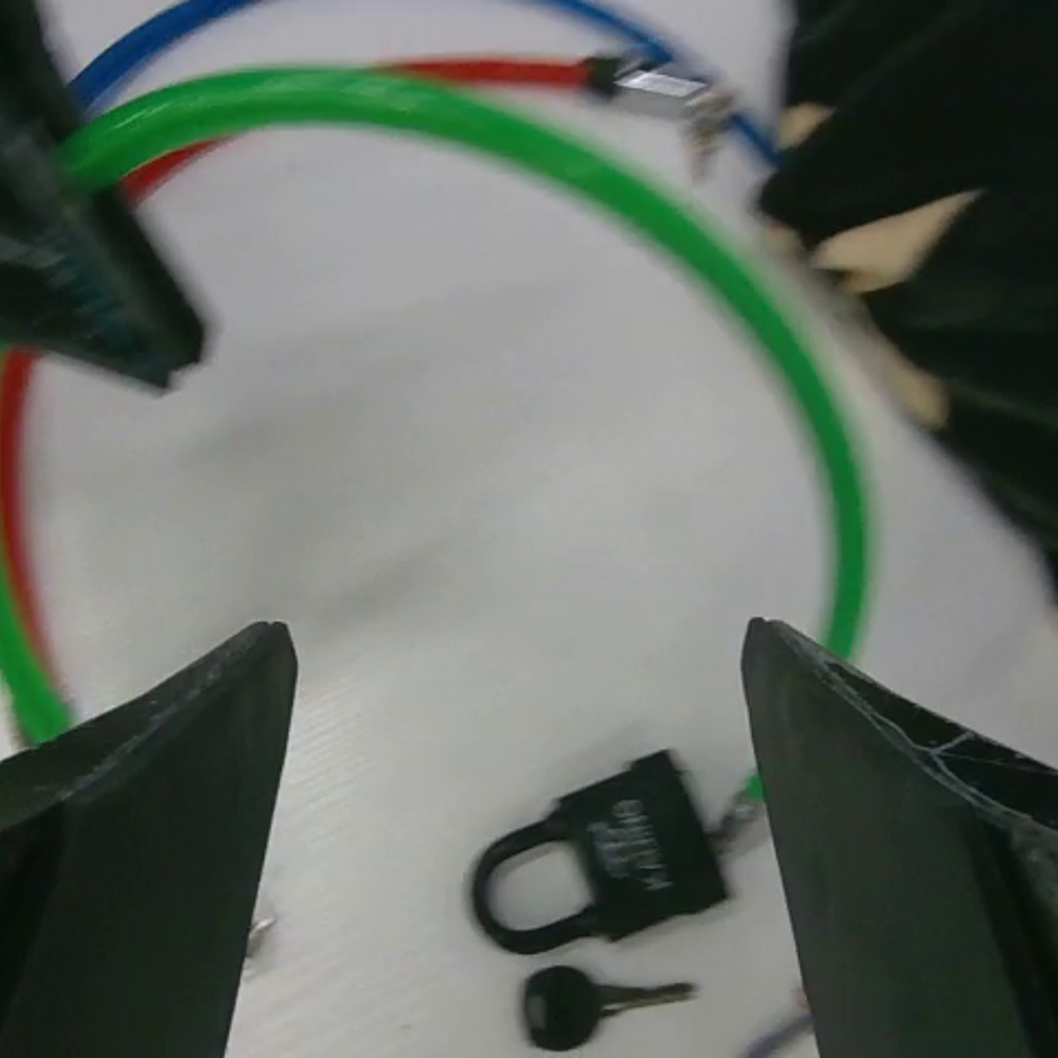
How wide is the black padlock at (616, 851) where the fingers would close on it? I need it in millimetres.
51 mm
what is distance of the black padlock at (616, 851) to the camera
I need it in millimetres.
332 mm
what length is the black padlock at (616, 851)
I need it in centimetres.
8.8 cm
